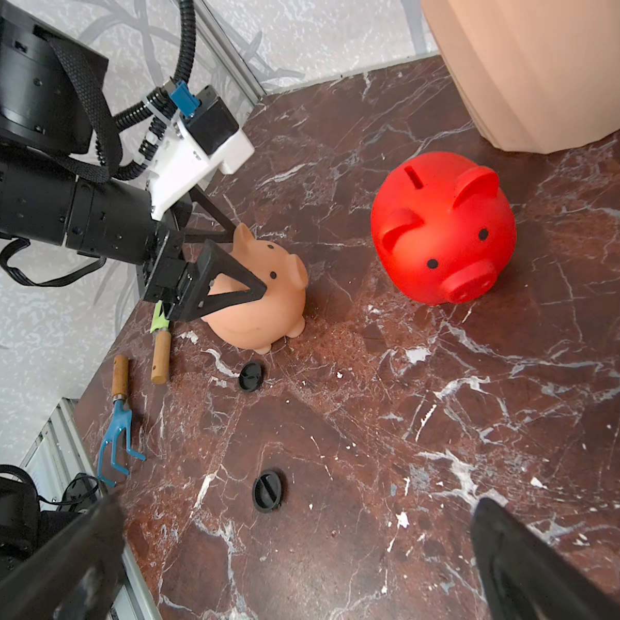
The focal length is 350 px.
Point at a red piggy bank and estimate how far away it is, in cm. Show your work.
Location: (440, 214)
Endpoints: (414, 158), (472, 299)
Size in the image = √((472 − 414)² + (299 − 158)²) = 152 px
Actual size ≈ 11.1 cm
Depth = focal length × actual size ÷ size in the image = 350 × 11.1 ÷ 152 = 25.6 cm
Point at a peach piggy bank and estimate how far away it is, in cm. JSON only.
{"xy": [254, 324], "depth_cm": 35.1}
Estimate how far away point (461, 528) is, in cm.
24.4
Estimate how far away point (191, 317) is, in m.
0.288
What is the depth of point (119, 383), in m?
0.556
